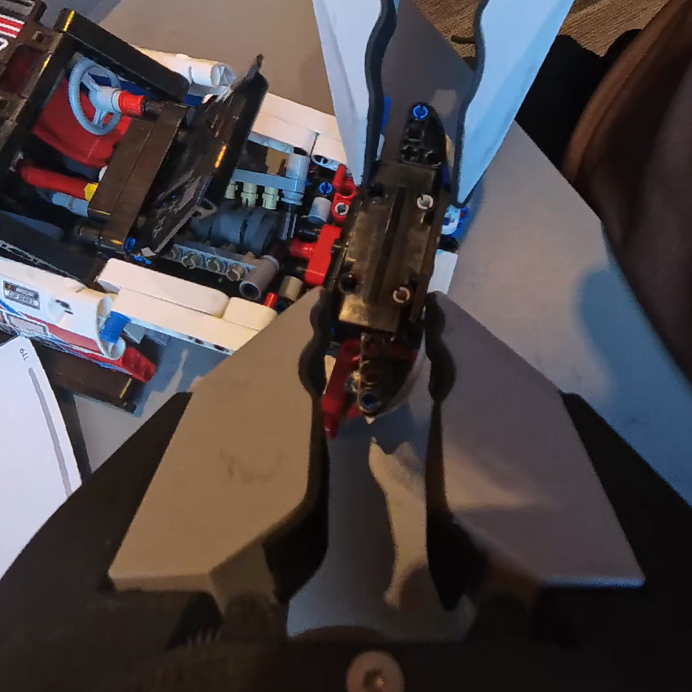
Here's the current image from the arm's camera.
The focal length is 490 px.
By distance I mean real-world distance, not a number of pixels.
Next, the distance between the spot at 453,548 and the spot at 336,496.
10.8 cm
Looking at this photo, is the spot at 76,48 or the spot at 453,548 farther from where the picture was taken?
the spot at 76,48
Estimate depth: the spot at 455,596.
16.2 cm
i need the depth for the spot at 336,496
17.5 cm
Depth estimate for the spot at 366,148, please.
15.4 cm
